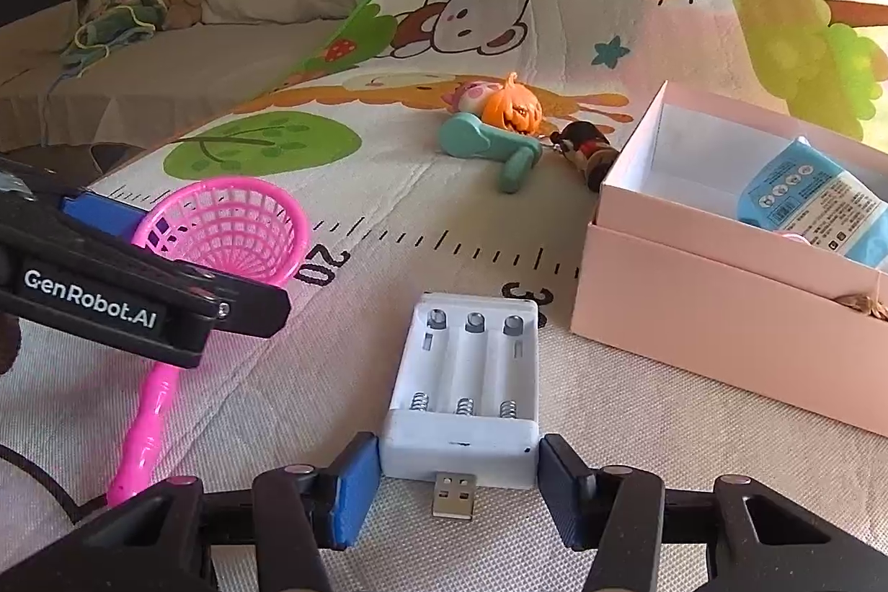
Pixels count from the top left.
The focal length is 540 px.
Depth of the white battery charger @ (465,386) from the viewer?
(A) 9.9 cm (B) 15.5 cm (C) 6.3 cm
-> B
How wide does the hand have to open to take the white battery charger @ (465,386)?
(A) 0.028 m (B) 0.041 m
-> B
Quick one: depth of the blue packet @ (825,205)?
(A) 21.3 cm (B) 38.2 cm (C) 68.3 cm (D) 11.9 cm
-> A
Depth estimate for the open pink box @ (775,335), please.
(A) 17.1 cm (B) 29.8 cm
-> A
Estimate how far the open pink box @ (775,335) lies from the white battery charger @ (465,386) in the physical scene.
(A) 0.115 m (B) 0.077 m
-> A
